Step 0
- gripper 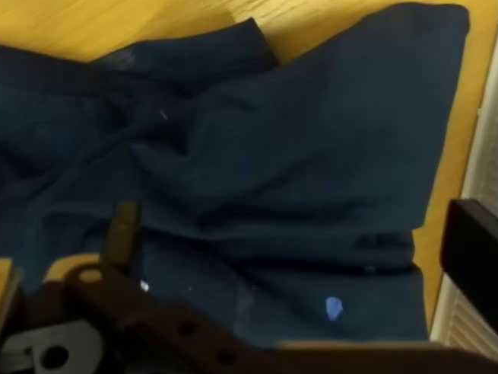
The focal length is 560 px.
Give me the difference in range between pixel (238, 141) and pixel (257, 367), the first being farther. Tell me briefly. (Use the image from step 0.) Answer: Around 5.1 in, I think.
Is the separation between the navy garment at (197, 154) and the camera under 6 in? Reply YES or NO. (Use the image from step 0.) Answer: NO
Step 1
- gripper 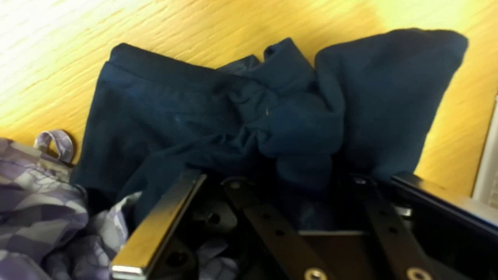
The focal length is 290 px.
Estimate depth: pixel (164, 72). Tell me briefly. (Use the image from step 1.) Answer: Looks like 6.0 in.
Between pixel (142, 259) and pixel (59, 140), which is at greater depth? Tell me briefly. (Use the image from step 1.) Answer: Farther: pixel (59, 140)
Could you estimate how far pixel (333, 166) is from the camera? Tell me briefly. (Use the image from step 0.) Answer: I'd say 8.6 in.
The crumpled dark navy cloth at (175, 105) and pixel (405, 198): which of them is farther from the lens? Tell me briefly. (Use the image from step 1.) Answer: the crumpled dark navy cloth at (175, 105)
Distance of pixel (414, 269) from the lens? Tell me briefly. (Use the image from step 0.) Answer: Looks like 9.1 in.
